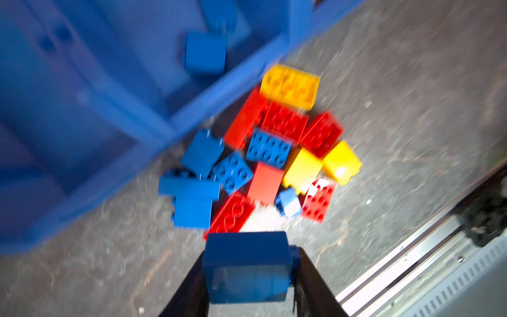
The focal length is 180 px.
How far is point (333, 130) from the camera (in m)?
0.215
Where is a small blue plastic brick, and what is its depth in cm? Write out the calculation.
Location: (268, 149)
Endpoints: (249, 143), (288, 154)
Size in the image = √((288 − 249)² + (154 − 143)²) = 41 px
True size ≈ 4.7 cm
Depth = focal length × true size / size in the image = 180 × 4.7 / 41 = 20.6 cm
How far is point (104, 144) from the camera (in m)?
0.203
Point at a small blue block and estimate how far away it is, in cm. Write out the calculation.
Location: (287, 204)
Endpoints: (282, 191), (294, 216)
Size in the image = √((294 − 282)² + (216 − 191)²) = 28 px
True size ≈ 3.2 cm
Depth = focal length × true size / size in the image = 180 × 3.2 / 28 = 20.6 cm
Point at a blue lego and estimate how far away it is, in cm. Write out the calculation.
Location: (199, 159)
Endpoints: (190, 145), (216, 161)
Size in the image = √((216 − 190)² + (161 − 145)²) = 31 px
True size ≈ 3.2 cm
Depth = focal length × true size / size in the image = 180 × 3.2 / 31 = 18.6 cm
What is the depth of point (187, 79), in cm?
20.6
